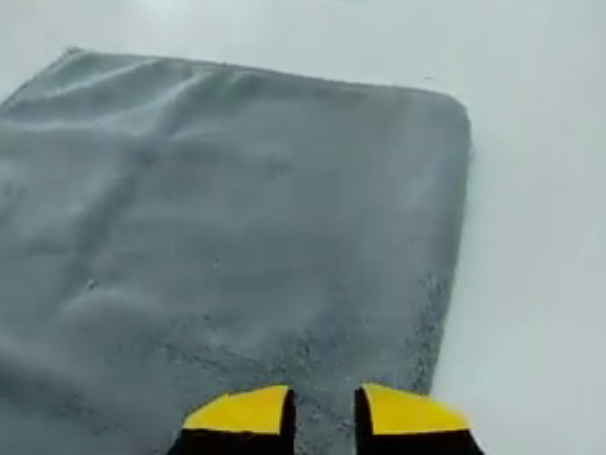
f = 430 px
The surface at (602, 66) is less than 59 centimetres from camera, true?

Yes

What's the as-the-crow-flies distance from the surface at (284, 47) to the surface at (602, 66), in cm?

32.6 centimetres

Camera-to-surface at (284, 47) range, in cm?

32.9 centimetres

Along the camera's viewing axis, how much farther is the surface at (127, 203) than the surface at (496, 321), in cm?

3.9 centimetres

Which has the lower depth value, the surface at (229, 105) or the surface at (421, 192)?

The surface at (421, 192)

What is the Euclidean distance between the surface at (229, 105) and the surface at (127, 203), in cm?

10.0 centimetres

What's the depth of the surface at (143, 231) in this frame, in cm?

21.3 centimetres

